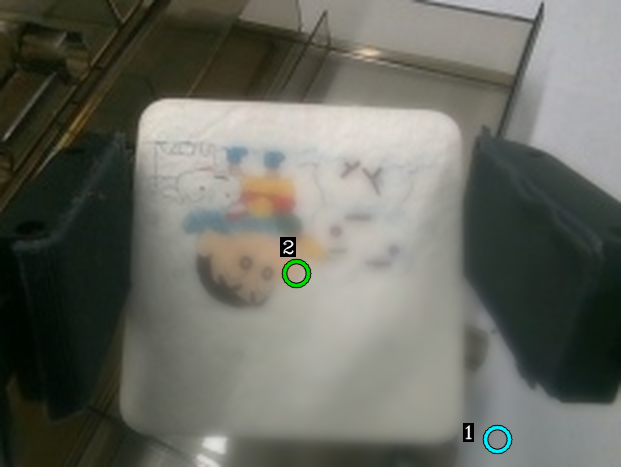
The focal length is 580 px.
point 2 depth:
3.5 in.
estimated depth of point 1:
5.6 in.
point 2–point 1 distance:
3.2 in.
